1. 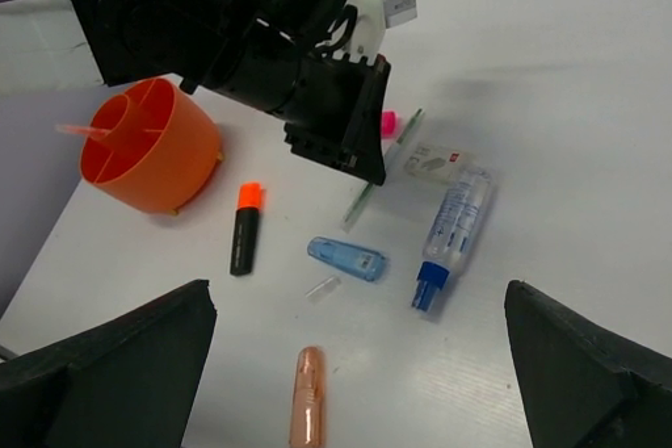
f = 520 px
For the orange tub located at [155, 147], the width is 14.8 cm.
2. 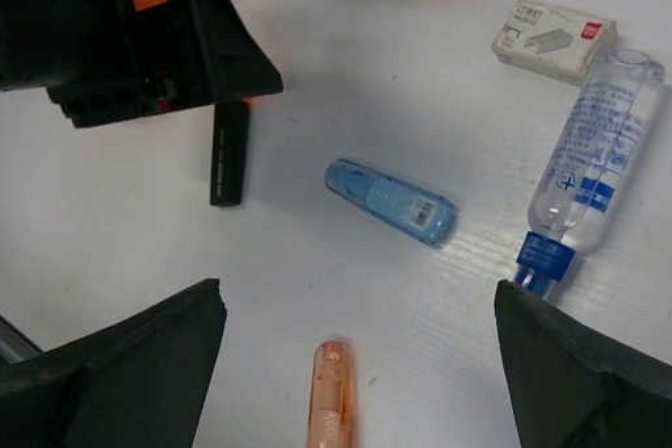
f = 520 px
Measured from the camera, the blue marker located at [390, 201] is 28.3 cm away.
